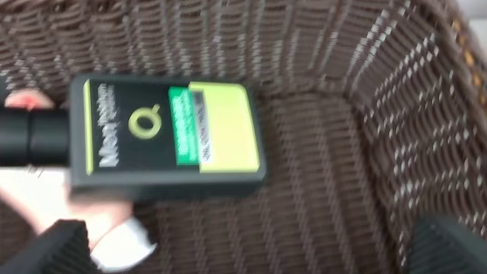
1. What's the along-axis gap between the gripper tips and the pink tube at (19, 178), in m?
0.137m
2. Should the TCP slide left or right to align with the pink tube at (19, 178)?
left
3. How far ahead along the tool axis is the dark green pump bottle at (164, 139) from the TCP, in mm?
138mm
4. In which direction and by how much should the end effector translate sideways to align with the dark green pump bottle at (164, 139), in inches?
left: 1.6in
